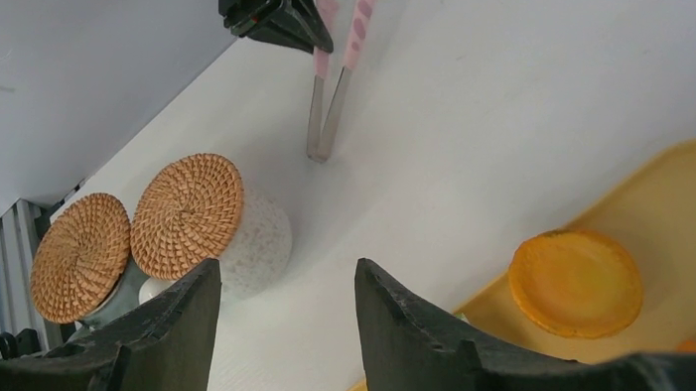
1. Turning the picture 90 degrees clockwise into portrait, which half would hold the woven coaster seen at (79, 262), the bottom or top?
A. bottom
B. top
B
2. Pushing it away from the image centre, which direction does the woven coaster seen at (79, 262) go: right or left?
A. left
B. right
A
